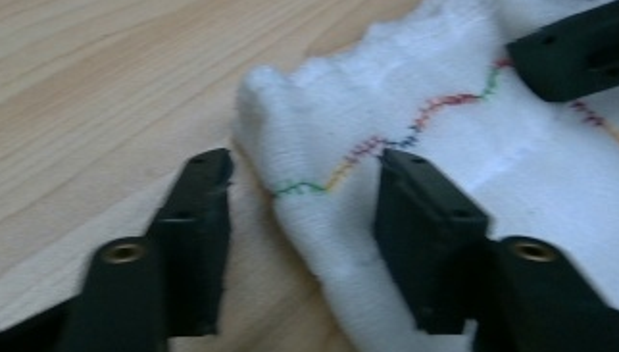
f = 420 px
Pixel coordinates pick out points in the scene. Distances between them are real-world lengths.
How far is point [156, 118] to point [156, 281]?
7.0 centimetres
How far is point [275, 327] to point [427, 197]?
4.9 centimetres
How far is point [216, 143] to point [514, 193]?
7.9 centimetres
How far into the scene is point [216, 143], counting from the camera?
12.0 centimetres
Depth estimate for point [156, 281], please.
6.3 centimetres
